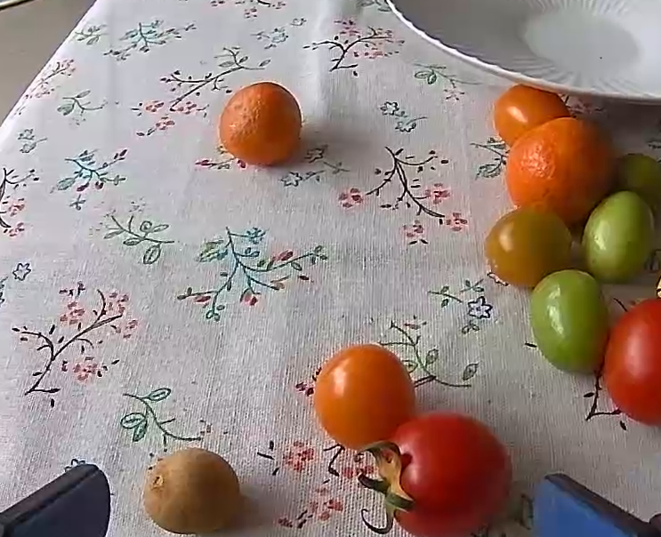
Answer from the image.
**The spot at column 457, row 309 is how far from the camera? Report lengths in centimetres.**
About 23.3 cm.

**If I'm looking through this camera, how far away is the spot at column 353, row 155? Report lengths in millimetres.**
Roughly 292 mm from the viewpoint.

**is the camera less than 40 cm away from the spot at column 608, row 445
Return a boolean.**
true

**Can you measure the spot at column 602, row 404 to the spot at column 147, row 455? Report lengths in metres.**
approx 0.152 m

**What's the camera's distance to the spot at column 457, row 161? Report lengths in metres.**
It's roughly 0.284 m from the lens.

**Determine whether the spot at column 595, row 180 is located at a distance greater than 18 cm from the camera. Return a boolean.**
true

